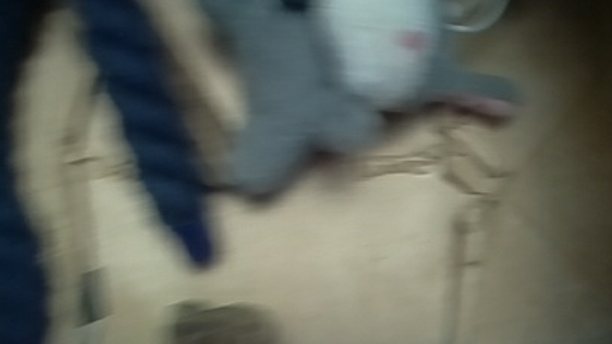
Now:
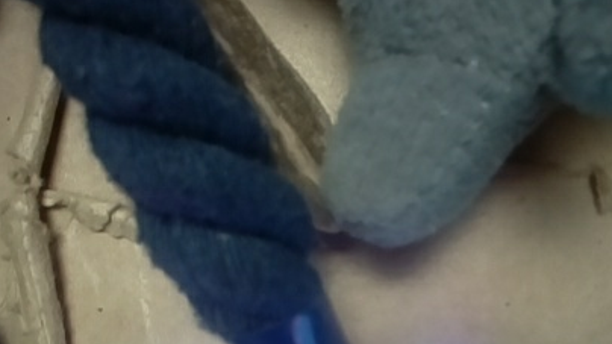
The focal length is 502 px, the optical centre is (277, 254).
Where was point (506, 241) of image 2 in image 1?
[316, 191]
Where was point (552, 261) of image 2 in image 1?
[336, 201]
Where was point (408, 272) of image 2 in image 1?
[268, 203]
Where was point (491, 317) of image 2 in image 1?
[306, 226]
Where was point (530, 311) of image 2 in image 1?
[324, 224]
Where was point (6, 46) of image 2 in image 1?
[56, 65]
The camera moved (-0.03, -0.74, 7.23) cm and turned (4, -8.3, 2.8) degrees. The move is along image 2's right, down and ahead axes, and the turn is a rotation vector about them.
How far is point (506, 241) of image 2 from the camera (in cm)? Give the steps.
Match in image 1: (316, 191)
Lens distortion: small
Without the rotation = (316, 191) rotated by (-4, 8.3, -2.8) degrees = (388, 222)
Disparity in x = 388 - 506 = -118 px
Pixels from centre = 388 - 277 = 111 px
Depth = (focal length * move right - pixels from centre * move ahead) / disparity = (502 * (-0.03) - 111 * 7.23) / (-118) = (-15.06 - 802.53) / (-118) = -817.59 / (-118) = 6.9 cm
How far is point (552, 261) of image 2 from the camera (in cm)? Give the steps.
Match in image 1: (336, 201)
Lens distortion: small
Without the rotation = (336, 201) rotated by (-4, 8.3, -2.8) degrees = (409, 231)
Disparity in x = 409 - 552 = -143 px
Pixels from centre = 409 - 277 = 132 px
Depth = (focal length * move right - pixels from centre * move ahead) / disparity = (502 * (-0.03) - 132 * 7.23) / (-143) = (-15.06 - 954.36) / (-143) = -969.42 / (-143) = 6.8 cm
